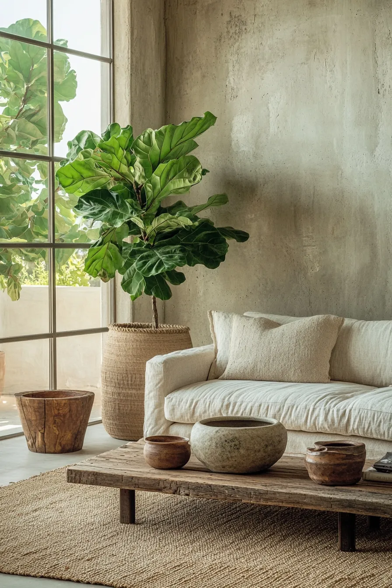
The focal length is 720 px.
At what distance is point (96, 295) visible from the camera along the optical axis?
15.9 ft

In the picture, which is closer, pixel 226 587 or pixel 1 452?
pixel 226 587

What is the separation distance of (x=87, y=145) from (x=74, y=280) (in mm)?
874

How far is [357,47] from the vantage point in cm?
432

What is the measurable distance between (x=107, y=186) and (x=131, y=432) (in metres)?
1.51

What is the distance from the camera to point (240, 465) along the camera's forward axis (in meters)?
2.47

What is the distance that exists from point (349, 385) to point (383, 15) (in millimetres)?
2235

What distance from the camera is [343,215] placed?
439 cm

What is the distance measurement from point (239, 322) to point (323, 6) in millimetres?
2094

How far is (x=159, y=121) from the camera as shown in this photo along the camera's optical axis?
5.14 meters

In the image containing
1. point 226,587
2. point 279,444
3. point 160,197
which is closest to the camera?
point 226,587

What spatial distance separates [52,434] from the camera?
12.7 feet

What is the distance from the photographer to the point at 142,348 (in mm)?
4246

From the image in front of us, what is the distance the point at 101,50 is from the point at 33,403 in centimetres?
251

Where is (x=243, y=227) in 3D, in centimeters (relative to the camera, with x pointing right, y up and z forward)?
(32, 44, 478)

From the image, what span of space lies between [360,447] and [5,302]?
256 cm

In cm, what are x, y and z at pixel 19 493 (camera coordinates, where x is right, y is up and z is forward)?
(-77, -87, 313)

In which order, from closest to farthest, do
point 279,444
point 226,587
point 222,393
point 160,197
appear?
point 226,587 → point 279,444 → point 222,393 → point 160,197

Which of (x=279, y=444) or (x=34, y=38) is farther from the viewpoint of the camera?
(x=34, y=38)

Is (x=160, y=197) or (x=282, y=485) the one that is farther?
(x=160, y=197)

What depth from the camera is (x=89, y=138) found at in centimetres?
436

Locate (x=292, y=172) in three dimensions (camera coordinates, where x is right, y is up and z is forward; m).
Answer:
(0.61, 0.78, 4.59)

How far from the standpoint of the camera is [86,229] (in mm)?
4770
